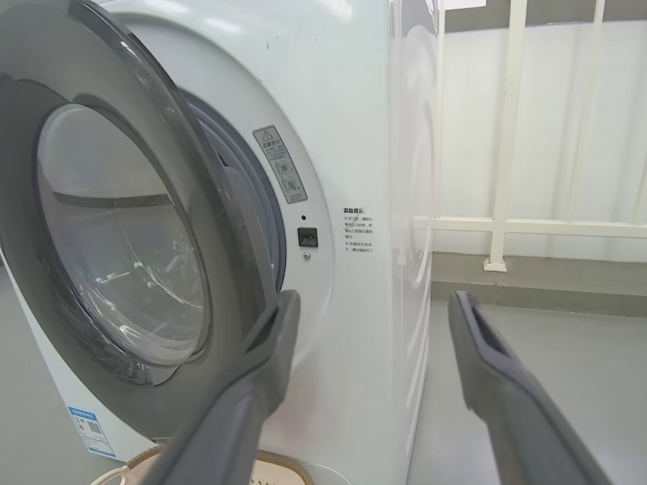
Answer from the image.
Looking at the surface at column 302, row 48 and the surface at column 142, row 24, the one further back is the surface at column 142, row 24.
The surface at column 195, row 96 is at a depth of 40.0cm.
In the depth comparison of the surface at column 84, row 414 and the surface at column 389, row 103, the closer one is the surface at column 389, row 103.
The surface at column 389, row 103 and the surface at column 38, row 208 are 46.7cm apart.
